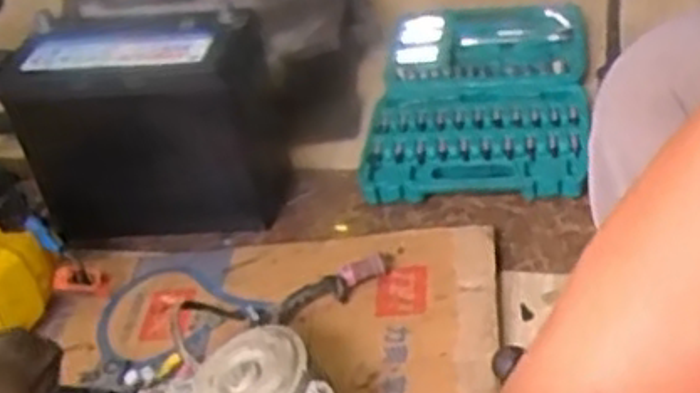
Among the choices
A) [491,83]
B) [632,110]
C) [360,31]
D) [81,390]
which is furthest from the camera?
[360,31]

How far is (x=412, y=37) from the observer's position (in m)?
1.303

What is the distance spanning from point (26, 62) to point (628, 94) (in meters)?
0.695

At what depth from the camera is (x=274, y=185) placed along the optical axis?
1178 millimetres

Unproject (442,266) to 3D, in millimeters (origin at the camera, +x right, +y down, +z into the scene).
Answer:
(89, 67, 947)

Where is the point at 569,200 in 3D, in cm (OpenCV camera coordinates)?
(22.9, 0.5, 100.8)

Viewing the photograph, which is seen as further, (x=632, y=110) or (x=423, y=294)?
(x=423, y=294)

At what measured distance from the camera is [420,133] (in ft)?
3.711

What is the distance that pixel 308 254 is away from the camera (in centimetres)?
99.1

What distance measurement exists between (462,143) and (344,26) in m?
0.282

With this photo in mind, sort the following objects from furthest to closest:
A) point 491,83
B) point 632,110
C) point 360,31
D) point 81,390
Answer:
point 360,31, point 491,83, point 81,390, point 632,110

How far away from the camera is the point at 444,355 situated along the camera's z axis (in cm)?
86.8

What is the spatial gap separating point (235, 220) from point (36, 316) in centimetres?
25.2

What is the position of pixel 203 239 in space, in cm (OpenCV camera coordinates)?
(-14.9, 4.3, 105.9)

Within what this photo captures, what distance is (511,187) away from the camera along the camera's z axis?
103.9 centimetres

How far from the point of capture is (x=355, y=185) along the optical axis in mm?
1092

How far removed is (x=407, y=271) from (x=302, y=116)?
1.103 ft

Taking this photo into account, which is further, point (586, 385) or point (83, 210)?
point (83, 210)

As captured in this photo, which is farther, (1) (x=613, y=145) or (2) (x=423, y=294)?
(2) (x=423, y=294)

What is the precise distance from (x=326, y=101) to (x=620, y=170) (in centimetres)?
84.1

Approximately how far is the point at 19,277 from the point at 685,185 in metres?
0.702

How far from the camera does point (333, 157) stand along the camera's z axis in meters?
1.197

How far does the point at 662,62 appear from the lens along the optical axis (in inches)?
16.92
